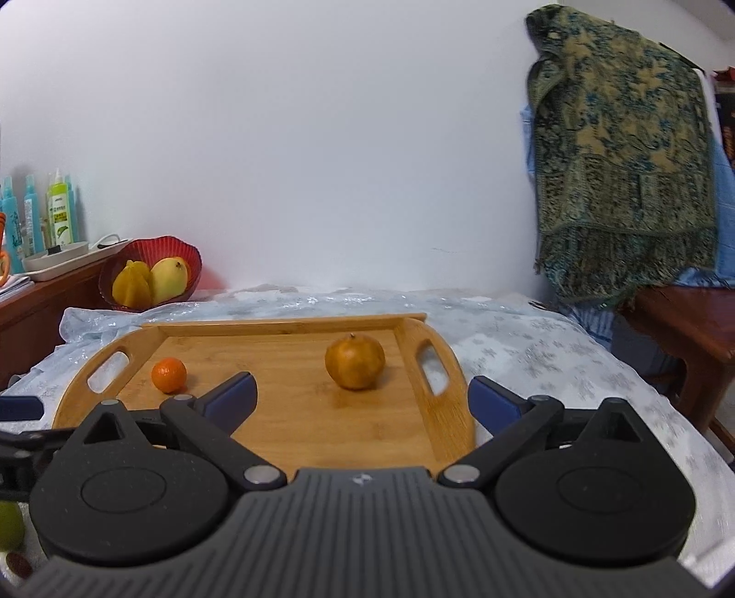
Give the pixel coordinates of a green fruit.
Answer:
[9,525]

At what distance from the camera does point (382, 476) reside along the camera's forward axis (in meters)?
0.06

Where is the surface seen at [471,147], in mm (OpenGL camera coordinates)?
(219, 301, -636)

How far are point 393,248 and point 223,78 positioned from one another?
534 mm

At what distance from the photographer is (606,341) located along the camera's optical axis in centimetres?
56.5

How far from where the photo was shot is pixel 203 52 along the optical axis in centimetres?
56.3

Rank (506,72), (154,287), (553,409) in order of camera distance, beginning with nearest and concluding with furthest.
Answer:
(553,409) < (154,287) < (506,72)

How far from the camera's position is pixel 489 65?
0.57 metres

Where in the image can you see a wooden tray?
(294, 428)

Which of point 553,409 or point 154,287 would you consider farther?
point 154,287

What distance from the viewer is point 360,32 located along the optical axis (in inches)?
21.98

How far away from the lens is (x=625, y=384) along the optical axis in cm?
29.7

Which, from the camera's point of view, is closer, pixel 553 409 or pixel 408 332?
pixel 553 409

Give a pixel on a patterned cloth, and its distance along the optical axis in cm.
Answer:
(620, 161), 52.3 cm

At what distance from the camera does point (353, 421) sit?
0.26 m

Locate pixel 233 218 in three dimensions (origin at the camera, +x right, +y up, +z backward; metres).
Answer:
(-0.283, 0.164, -0.688)

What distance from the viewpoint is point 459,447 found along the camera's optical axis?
0.21 metres

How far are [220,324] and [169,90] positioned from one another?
23.63 inches

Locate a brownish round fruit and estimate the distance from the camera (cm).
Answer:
(355, 362), 28.5 cm

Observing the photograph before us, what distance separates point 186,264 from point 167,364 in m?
0.34

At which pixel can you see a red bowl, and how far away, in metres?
[152,276], 0.519 metres

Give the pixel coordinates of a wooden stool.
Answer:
(689, 322)

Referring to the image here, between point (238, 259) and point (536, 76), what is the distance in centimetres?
76.6
